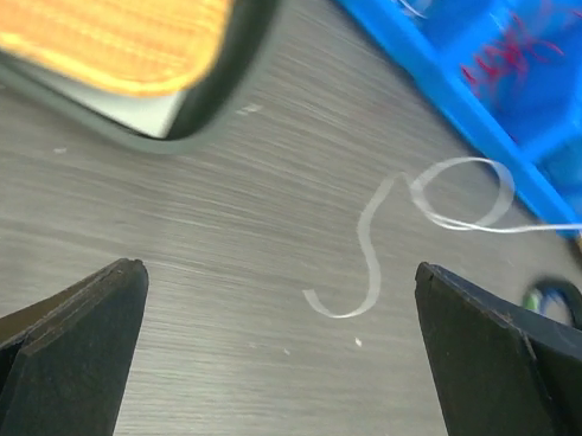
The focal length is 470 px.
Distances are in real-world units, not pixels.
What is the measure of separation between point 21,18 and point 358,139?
0.312m

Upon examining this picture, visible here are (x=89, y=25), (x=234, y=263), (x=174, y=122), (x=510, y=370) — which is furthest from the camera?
(x=234, y=263)

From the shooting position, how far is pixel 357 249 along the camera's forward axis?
0.458 meters

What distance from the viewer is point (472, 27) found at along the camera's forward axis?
0.447m

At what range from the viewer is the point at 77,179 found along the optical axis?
33.0 cm

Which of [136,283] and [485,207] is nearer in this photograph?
[136,283]

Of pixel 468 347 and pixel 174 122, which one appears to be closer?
pixel 468 347

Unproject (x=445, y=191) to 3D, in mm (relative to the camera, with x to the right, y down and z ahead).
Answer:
(178, -31, 538)

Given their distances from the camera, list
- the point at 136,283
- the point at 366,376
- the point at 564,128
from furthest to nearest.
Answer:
the point at 564,128 → the point at 366,376 → the point at 136,283

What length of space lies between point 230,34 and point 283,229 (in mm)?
170

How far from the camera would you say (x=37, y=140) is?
1.045 feet

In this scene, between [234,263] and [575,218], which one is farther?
[575,218]

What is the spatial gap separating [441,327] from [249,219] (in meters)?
0.285

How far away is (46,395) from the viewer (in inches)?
3.48

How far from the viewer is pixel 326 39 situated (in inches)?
18.51

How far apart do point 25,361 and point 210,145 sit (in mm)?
319

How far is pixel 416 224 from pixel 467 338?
40.9 cm

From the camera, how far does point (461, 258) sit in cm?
54.0

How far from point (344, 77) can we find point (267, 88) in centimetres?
9.6

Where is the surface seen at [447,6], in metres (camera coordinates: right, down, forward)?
(0.177, -0.240, 0.523)

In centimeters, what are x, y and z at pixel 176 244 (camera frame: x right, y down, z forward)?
(-8.9, 2.1, 36.2)

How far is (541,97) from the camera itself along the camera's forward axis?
0.548m

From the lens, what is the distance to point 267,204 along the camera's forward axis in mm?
410
